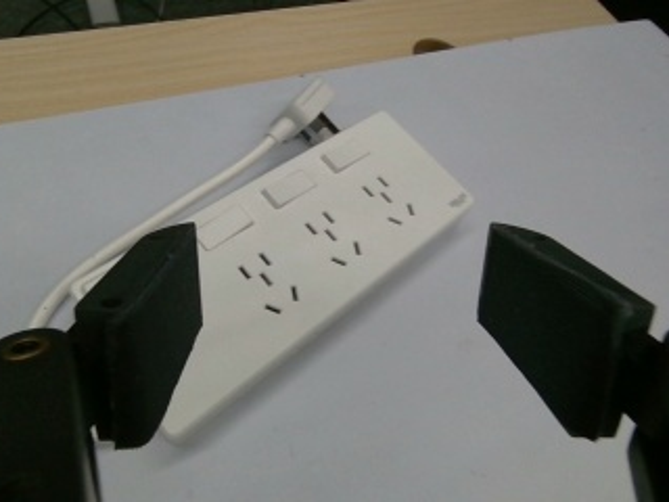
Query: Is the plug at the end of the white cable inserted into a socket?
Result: No, the plug is lying loose and is not inserted into a socket.
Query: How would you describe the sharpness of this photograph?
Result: The photograph is somewhat soft and grainy, although the main objects remain clearly recognisable.
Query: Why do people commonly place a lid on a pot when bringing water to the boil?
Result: A lid retains heat and steam, which helps the water to boil sooner.
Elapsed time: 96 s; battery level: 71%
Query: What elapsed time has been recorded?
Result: The recorded elapsed time is 96 s.
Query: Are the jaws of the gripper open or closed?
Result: The jaws of the gripper are open, with a wide gap between them.
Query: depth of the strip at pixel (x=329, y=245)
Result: From the viewpoint of this photo, the strip at pixel (x=329, y=245) is 23.9 cm away.
